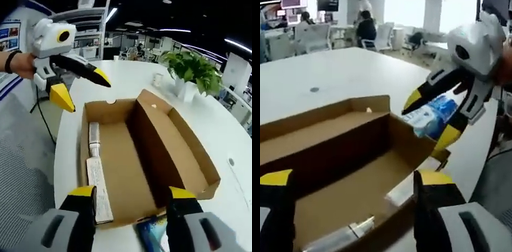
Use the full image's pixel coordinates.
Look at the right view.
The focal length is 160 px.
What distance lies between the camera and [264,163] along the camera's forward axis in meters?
0.18

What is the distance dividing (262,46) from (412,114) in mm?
2869

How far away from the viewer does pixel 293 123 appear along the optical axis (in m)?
0.33

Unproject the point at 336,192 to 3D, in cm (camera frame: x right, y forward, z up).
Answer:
(-8.2, 26.3, -12.3)

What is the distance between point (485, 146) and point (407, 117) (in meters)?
0.28

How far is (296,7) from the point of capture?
2187mm

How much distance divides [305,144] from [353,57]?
0.89m

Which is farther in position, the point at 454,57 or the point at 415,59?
the point at 415,59

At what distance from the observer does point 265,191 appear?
0.07 m

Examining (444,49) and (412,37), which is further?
(412,37)

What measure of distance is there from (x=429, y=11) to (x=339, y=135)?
210.80 inches

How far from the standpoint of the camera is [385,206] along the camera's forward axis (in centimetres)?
25.9

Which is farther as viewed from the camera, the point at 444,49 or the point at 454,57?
the point at 444,49

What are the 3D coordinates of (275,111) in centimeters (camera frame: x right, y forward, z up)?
(-33.6, 40.7, 3.6)

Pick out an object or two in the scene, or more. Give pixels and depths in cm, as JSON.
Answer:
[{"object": "blue soft tissue pack", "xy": [435, 115], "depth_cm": 40.3}]

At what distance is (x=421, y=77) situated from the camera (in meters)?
0.80

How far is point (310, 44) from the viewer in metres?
2.26

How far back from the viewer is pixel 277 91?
0.50 m
